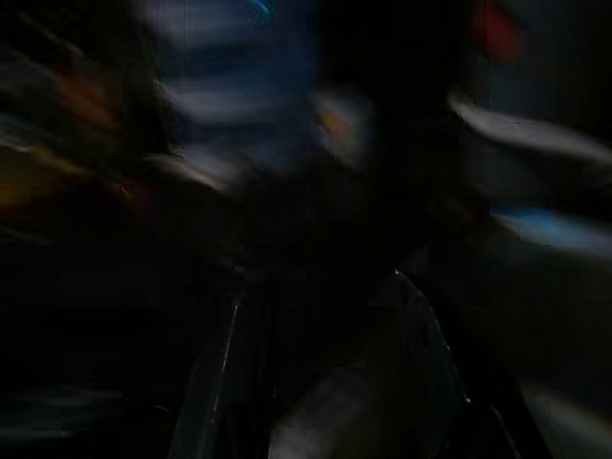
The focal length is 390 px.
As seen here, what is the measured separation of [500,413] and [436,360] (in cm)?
1.6

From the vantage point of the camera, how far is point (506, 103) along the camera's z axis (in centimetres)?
35.0

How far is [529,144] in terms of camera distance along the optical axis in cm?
35.8

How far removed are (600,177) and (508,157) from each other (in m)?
0.08

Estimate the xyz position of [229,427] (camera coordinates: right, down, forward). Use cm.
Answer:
(-1.2, 3.3, 6.2)

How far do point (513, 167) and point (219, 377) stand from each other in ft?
1.27

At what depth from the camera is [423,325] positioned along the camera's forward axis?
0.09 m

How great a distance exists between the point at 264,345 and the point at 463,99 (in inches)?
15.19

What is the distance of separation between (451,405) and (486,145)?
0.37 m

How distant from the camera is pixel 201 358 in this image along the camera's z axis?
0.245ft

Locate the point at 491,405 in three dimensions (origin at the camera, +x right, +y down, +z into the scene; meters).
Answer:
(0.032, 0.031, 0.065)

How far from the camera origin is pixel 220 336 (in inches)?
2.96

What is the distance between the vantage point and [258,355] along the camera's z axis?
7.4 cm

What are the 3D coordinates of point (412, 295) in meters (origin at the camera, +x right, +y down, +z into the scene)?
(0.028, 0.019, 0.099)

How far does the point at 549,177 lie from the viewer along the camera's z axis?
1.193 feet

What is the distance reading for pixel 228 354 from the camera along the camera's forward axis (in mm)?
71

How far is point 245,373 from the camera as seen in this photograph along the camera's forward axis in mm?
70

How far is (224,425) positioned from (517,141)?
0.38 m
